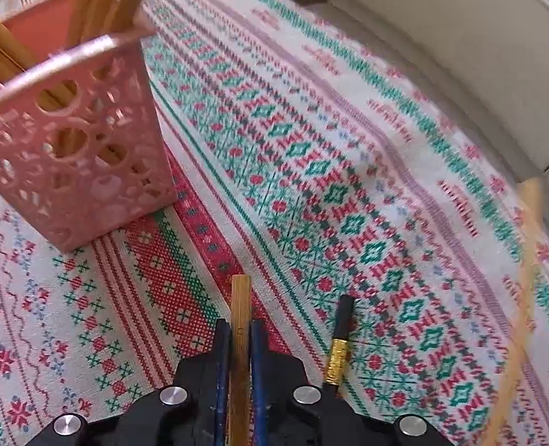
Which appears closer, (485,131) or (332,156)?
(332,156)

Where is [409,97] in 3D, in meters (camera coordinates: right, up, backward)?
(0.100, 0.093, -0.226)

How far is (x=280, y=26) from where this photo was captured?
0.834 feet

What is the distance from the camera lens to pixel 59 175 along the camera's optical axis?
0.358 ft

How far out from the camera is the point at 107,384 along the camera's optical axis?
12.7cm

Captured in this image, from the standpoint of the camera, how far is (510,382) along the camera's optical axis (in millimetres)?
142

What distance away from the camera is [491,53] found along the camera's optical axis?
20.79 inches

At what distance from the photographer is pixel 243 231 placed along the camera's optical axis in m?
0.165

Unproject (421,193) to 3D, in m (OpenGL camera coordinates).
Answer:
(0.087, 0.018, -0.189)

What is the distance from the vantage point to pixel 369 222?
0.177 meters

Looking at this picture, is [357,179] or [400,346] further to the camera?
[357,179]

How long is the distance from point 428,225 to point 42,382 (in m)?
0.219

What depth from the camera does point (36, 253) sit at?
0.487 feet

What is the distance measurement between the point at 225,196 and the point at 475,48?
694 millimetres

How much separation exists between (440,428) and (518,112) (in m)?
0.681

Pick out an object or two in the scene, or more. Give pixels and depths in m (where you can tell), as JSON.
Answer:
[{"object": "gold band", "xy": [339, 355]}, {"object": "pink lattice basket", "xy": [66, 161], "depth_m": 0.106}, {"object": "wooden chopstick", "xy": [241, 294], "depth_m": 0.120}, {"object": "patterned tablecloth", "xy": [353, 134], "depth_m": 0.200}]

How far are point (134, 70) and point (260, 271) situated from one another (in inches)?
4.08

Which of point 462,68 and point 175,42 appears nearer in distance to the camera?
point 175,42
